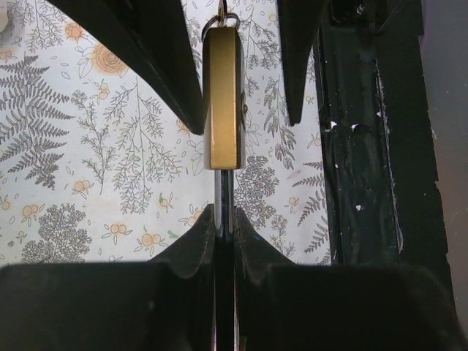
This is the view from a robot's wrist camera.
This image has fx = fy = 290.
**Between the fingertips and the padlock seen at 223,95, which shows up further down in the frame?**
The fingertips

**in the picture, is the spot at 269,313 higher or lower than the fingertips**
Lower

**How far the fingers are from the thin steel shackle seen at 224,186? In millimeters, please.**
55 mm

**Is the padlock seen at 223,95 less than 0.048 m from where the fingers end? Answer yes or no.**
No

